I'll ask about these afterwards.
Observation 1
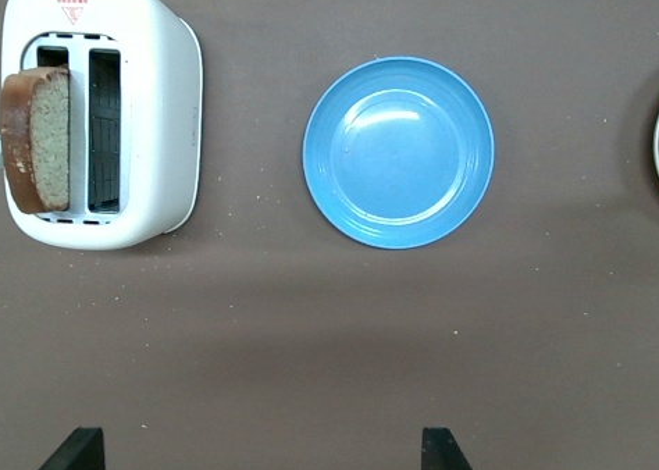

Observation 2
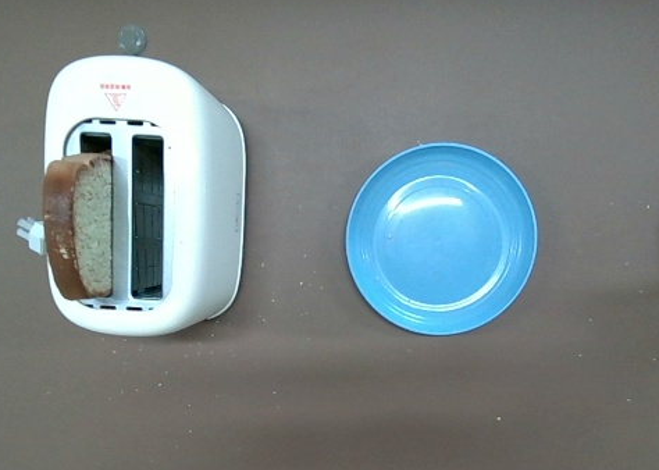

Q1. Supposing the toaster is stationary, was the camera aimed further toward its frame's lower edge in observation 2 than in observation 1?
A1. no

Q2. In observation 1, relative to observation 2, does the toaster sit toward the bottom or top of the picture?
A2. top

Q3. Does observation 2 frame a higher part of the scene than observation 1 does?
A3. yes

